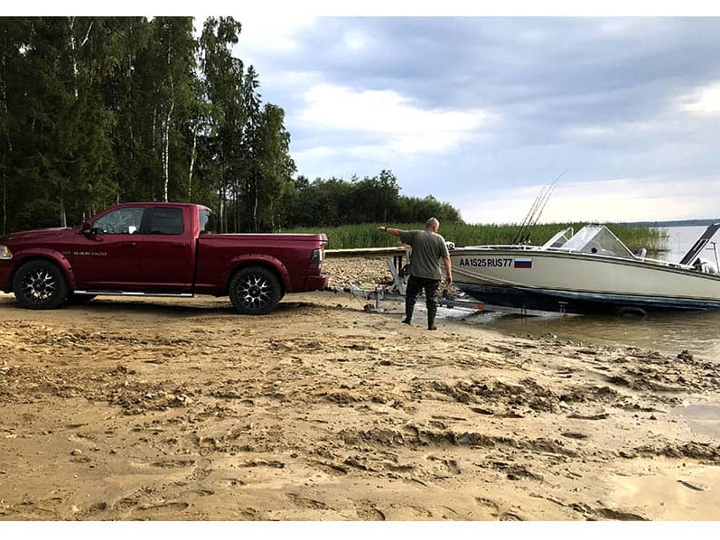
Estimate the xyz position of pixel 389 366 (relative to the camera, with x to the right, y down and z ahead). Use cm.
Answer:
(30, 97, 630)

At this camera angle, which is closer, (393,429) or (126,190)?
(393,429)

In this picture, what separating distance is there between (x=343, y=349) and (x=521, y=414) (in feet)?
8.71

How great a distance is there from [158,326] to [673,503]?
6.82 m

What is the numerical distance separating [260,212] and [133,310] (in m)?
24.8

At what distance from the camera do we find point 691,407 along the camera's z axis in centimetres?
554

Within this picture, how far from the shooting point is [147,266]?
9598mm

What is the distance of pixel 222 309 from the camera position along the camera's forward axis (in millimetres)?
10406

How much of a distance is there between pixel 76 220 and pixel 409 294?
18.1 meters

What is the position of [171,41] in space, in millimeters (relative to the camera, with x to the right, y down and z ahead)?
(-7958, -9652, 26206)

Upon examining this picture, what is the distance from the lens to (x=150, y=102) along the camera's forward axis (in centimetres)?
2669

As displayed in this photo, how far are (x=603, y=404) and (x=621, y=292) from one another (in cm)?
729

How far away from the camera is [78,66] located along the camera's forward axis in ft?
76.9

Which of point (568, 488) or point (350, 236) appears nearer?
point (568, 488)

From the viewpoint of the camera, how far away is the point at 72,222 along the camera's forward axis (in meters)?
23.4

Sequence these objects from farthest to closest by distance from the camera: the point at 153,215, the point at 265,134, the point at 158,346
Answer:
the point at 265,134
the point at 153,215
the point at 158,346

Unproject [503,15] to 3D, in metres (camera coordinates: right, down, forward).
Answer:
(0.97, -1.72, 4.21)

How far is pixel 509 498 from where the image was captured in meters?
3.35

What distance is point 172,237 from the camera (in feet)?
31.6

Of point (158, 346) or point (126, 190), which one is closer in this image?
point (158, 346)

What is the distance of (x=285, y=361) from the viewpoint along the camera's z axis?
6.34m

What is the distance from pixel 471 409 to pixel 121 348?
4.01m

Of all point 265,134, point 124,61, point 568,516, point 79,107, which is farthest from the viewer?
point 265,134
